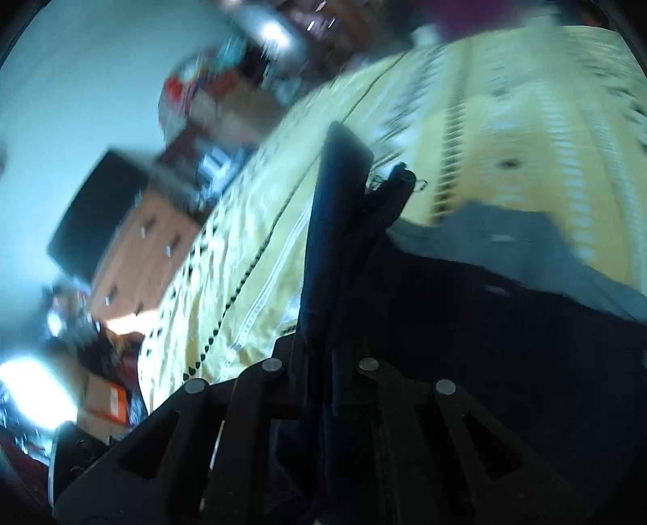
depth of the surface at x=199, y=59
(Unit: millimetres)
approximately 1153 millimetres
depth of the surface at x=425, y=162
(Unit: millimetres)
approximately 337 millimetres
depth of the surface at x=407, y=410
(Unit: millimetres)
approximately 58 millimetres
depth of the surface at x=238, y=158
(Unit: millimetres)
approximately 1407 millimetres
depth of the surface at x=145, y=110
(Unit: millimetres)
approximately 1191 millimetres
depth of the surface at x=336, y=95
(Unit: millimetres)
approximately 772 millimetres
